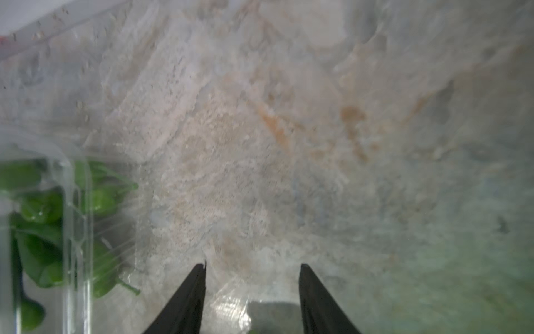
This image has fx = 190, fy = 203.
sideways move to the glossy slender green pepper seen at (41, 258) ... 0.15 m left
